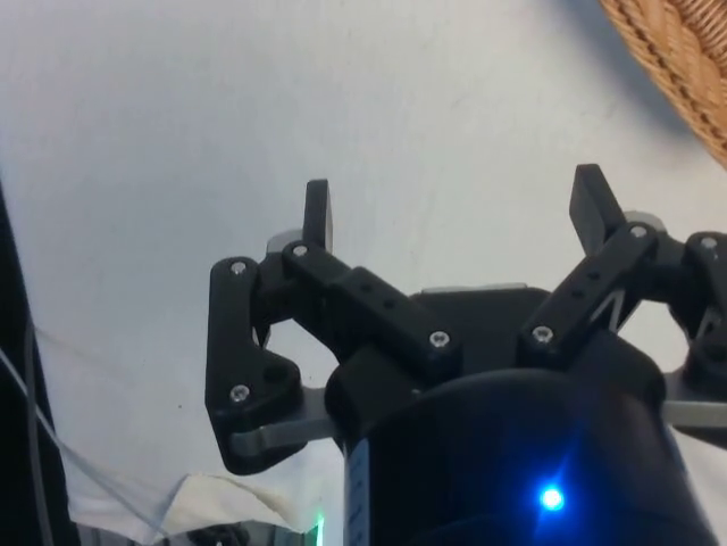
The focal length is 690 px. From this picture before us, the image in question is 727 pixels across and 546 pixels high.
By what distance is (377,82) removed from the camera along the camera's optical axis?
441 millimetres

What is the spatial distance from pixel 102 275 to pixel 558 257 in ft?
1.168

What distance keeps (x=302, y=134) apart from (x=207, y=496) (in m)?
0.439

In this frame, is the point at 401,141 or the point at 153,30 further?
the point at 401,141

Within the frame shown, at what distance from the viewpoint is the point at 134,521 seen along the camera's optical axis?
77.3cm

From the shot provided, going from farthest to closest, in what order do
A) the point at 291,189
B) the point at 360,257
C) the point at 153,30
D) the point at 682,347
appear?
the point at 682,347
the point at 360,257
the point at 291,189
the point at 153,30

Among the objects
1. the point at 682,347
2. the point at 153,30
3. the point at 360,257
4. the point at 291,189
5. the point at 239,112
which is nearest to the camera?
the point at 153,30

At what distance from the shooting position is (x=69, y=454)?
0.700 meters

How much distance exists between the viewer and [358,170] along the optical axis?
0.482 m

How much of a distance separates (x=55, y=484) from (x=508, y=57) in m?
0.619

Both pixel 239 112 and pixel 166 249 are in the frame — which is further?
pixel 166 249

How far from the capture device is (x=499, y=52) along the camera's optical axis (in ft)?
1.402

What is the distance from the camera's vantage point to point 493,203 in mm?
497

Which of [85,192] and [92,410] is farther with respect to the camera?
[92,410]

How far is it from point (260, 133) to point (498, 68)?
160 mm

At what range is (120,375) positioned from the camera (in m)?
0.627

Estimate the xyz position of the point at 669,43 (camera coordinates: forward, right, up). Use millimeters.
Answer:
(378, 165, 131)

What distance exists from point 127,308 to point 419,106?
0.295 m

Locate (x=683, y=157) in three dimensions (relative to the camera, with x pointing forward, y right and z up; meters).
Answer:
(0.471, 0.214, 0.086)

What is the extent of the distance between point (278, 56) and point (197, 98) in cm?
6.3

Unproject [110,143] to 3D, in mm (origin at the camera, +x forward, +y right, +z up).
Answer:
(475, -174, 96)

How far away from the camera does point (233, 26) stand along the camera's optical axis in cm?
42.1

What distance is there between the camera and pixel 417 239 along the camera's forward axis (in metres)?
0.520
